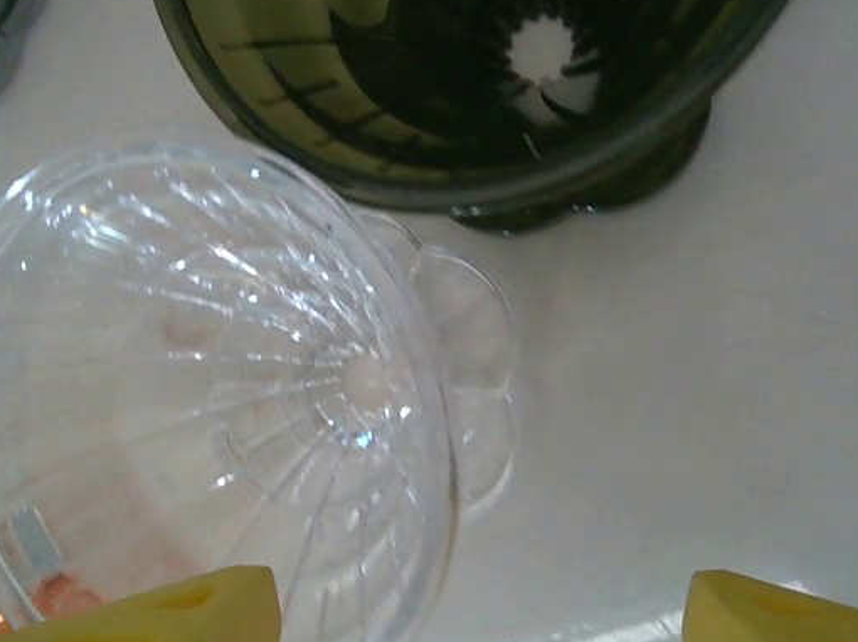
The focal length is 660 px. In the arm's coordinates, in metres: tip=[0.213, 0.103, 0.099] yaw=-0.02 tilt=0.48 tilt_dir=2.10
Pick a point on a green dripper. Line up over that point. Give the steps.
Green dripper: pixel (476, 79)
Where the gripper would land: (564, 470)
Error right in the image ≈ -0.020 m
Error up in the image ≈ 0.099 m
Image right, in the arm's axes = (cos(yaw), sin(yaw)) = (cos(-0.02), sin(-0.02)) = (1.000, -0.020)
Image up, in the arm's axes = (-sin(yaw), cos(yaw)) = (0.020, 1.000)
Move = error right × image right + error up × image up = -0.020 × (1.000, -0.020) + 0.099 × (0.020, 1.000) = (-0.018, 0.099) m
Goal = tip + move = (0.213, 0.103) + (-0.018, 0.099) = (0.195, 0.202) m
Length of the move = √((-0.018)² + 0.099²) = 0.101 m
Lined up to begin with (within 0.02 m)? 0.101 ≥ 0.02, so no
